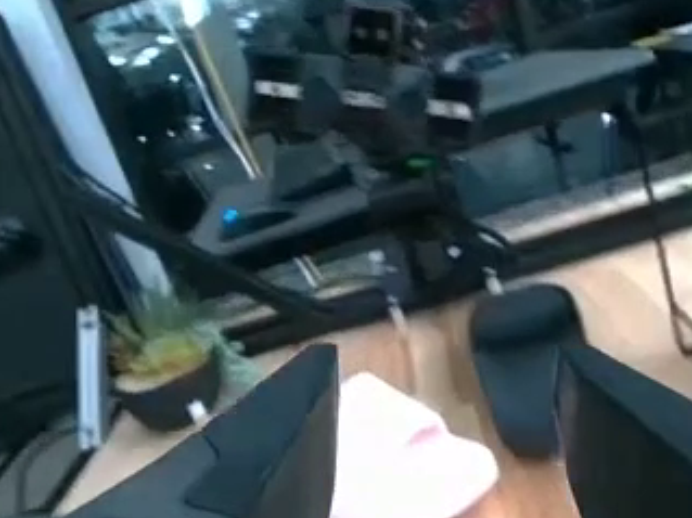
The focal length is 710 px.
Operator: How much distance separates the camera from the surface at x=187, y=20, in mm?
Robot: 3598 mm
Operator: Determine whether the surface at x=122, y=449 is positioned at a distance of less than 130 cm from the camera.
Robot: yes
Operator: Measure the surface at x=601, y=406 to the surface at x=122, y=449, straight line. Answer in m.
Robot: 0.649 m
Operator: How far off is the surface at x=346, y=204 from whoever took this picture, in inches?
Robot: 41.7 in
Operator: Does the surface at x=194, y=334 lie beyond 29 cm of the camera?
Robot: yes
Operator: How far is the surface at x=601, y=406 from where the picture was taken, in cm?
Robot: 8.6 cm
